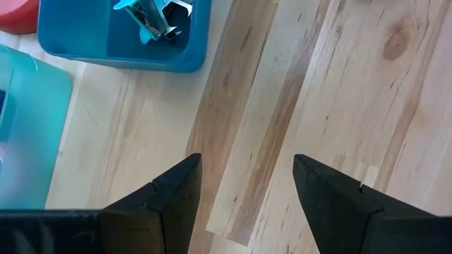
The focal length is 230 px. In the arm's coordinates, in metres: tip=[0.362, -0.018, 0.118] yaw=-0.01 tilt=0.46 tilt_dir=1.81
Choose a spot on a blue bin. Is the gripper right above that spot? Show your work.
Blue bin: at (88, 32)
Where the gripper would land: (252, 160)
Error right in the image ≈ -0.156 m
Error up in the image ≈ 0.123 m
Image right, in the arm's axes = (cos(yaw), sin(yaw)) = (cos(-0.01), sin(-0.01)) = (1.000, -0.010)
Image up, in the arm's axes = (-sin(yaw), cos(yaw)) = (0.010, 1.000)
Move = error right × image right + error up × image up = -0.156 × (1.000, -0.010) + 0.123 × (0.010, 1.000) = (-0.155, 0.125) m
Goal = tip + move = (0.362, -0.018) + (-0.155, 0.125) = (0.207, 0.107) m
Length of the move = √((-0.155)² + 0.125²) = 0.199 m
Lined up (within 0.02 m)? 0.199 ≥ 0.02, so no
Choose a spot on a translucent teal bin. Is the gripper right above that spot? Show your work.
Translucent teal bin: at (37, 85)
Where the gripper would land: (252, 160)
Error right in the image ≈ -0.193 m
Error up in the image ≈ 0.068 m
Image right, in the arm's axes = (cos(yaw), sin(yaw)) = (cos(-0.01), sin(-0.01)) = (1.000, -0.010)
Image up, in the arm's axes = (-sin(yaw), cos(yaw)) = (0.010, 1.000)
Move = error right × image right + error up × image up = -0.193 × (1.000, -0.010) + 0.068 × (0.010, 1.000) = (-0.192, 0.070) m
Goal = tip + move = (0.362, -0.018) + (-0.192, 0.070) = (0.170, 0.052) m
Length of the move = √((-0.192)² + 0.070²) = 0.204 m
Lined up (within 0.02 m)? 0.204 ≥ 0.02, so no
